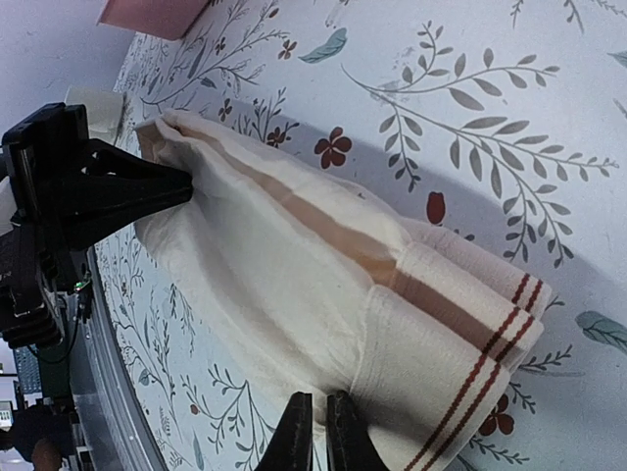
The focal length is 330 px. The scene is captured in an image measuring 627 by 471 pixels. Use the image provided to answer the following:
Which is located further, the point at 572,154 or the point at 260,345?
the point at 260,345

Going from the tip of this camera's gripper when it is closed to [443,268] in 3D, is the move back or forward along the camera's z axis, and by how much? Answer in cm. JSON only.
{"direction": "back", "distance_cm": 1.7}

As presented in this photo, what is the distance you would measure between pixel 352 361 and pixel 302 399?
0.79 inches

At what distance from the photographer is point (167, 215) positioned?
0.187m

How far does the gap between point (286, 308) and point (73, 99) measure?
41.7 centimetres

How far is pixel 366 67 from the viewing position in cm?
11.6

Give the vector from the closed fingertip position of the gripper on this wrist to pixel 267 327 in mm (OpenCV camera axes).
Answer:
(-20, -16, 32)

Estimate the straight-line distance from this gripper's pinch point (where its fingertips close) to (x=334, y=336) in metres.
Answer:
0.022

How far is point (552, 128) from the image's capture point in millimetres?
71

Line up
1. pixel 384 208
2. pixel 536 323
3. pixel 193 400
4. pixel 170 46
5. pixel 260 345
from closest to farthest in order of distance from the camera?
pixel 536 323, pixel 384 208, pixel 260 345, pixel 193 400, pixel 170 46

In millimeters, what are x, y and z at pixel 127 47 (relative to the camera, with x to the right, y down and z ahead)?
(-358, -353, 501)

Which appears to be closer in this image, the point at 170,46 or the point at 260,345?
the point at 260,345

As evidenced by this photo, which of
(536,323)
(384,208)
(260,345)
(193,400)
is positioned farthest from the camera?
(193,400)

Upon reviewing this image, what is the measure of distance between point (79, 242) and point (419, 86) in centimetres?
18.2

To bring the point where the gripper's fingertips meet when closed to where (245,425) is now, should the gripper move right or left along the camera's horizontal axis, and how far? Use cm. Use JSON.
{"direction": "left", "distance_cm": 3.6}

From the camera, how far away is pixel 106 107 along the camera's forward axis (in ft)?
1.186

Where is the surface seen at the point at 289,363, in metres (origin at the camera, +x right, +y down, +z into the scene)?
(-0.009, 0.048, 0.117)

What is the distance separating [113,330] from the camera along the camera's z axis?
327 mm

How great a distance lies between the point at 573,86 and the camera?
66mm

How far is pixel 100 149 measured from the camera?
0.557 feet

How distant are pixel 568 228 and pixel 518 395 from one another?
0.151ft

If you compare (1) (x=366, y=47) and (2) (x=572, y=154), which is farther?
(1) (x=366, y=47)

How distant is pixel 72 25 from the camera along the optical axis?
0.413 m

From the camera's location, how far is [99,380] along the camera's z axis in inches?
14.87

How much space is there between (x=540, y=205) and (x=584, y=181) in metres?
0.014

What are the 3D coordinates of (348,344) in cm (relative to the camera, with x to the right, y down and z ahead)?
(1.0, 3.4, 9.7)

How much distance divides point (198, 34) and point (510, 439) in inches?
12.58
